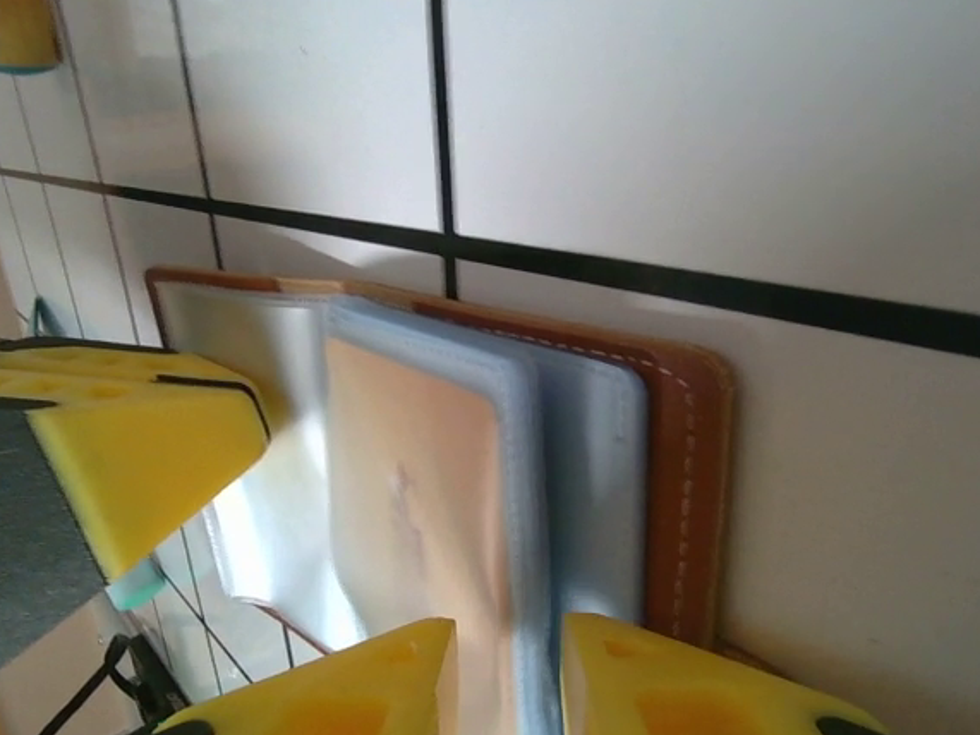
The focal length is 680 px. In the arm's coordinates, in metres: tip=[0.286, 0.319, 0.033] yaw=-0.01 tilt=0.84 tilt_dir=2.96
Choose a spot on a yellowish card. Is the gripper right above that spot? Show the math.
Yellowish card: at (414, 498)
Spot straight below the gripper: (537, 633)
Offset right in the picture ≈ -0.028 m
Offset up in the picture ≈ 0.011 m
Picture right, in the arm's axes = (cos(yaw), sin(yaw)) = (cos(-0.01), sin(-0.01)) = (1.000, -0.010)
Picture up, in the arm's axes = (-sin(yaw), cos(yaw)) = (0.010, 1.000)
Move = offset right × picture right + offset up × picture up = -0.028 × (1.000, -0.010) + 0.011 × (0.010, 1.000) = (-0.028, 0.011) m
Goal = tip + move = (0.286, 0.319) + (-0.028, 0.011) = (0.258, 0.330) m
Distance to move = √((-0.028)² + 0.011²) = 0.030 m
Lined up (within 0.02 m)? 0.030 ≥ 0.02, so no
